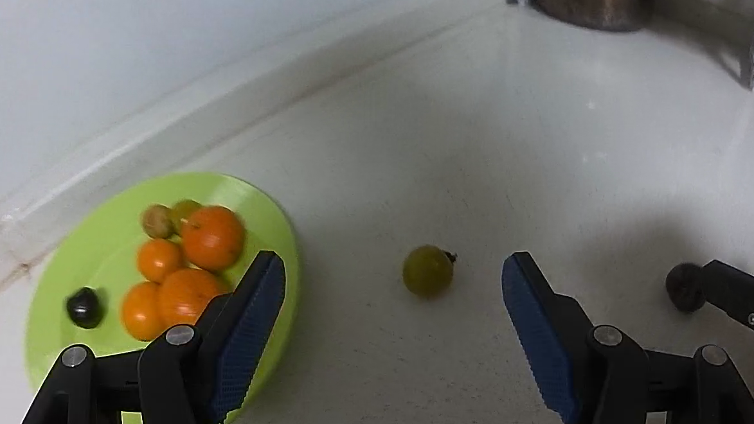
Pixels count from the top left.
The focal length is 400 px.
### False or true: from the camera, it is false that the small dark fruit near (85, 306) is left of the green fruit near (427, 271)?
false

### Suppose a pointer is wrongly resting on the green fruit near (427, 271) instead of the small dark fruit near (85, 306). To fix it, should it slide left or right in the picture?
left

